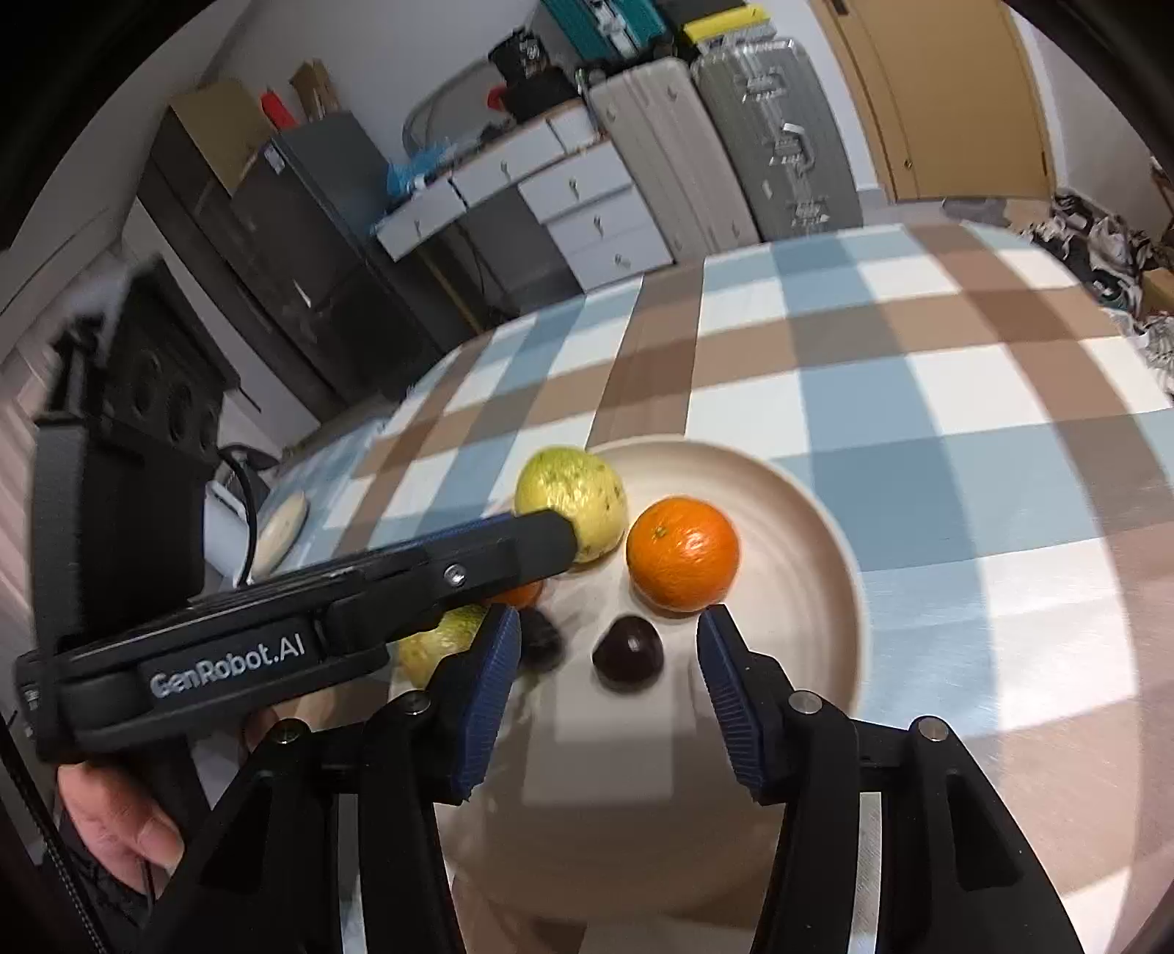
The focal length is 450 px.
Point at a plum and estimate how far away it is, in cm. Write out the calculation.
Location: (628, 652)
Endpoints: (602, 636), (658, 676)
Apparent span = √((658 − 602)² + (676 − 636)²) = 69 px
Real span ≈ 2.6 cm
Depth = focal length × real span ÷ apparent span = 450 × 2.6 ÷ 69 = 17.0 cm
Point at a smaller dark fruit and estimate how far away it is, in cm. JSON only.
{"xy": [539, 638], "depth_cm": 19.1}
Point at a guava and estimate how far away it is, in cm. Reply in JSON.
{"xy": [580, 491], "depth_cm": 19.3}
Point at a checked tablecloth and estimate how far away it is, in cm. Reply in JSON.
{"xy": [953, 410], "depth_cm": 17.4}
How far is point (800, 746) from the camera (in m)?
0.068
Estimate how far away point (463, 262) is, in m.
2.085
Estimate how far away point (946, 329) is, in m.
0.205
